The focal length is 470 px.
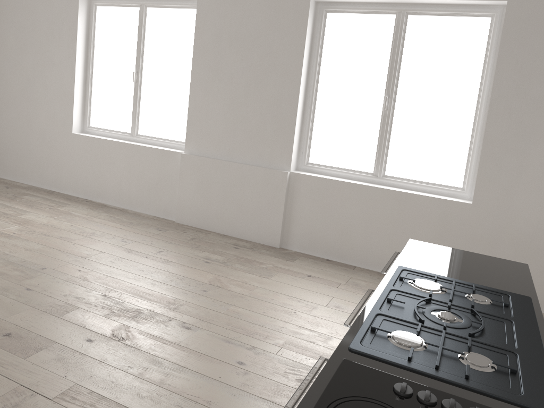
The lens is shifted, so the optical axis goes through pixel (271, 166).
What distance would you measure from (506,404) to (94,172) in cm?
574

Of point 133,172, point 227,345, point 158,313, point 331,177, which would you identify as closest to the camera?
point 227,345

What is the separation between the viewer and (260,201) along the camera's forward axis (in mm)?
5046

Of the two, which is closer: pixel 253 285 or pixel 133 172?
pixel 253 285

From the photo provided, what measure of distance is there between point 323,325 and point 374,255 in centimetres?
147

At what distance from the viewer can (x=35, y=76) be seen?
638 cm

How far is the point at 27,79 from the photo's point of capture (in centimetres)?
645

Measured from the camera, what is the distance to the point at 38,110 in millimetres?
6414

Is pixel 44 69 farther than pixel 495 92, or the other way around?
pixel 44 69

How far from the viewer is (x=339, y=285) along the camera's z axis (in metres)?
4.16

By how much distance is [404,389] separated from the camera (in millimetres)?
1119

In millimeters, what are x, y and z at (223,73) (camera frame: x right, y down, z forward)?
(-530, -1023, 5174)

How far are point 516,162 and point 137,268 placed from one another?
3385mm

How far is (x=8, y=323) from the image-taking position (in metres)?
2.92

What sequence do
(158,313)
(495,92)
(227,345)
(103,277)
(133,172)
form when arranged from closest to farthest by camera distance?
1. (227,345)
2. (158,313)
3. (103,277)
4. (495,92)
5. (133,172)

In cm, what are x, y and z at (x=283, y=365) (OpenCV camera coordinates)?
(7, 118, 279)

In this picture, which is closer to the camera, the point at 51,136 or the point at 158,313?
the point at 158,313

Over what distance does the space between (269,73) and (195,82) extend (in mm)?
928

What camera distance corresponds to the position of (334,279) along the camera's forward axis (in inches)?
169

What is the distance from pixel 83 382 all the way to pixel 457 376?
1.98 meters

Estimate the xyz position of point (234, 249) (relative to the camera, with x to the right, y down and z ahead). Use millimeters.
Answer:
(-383, 849, 4802)

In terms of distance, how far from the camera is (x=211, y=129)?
5.30 meters

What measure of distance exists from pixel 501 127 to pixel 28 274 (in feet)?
13.4
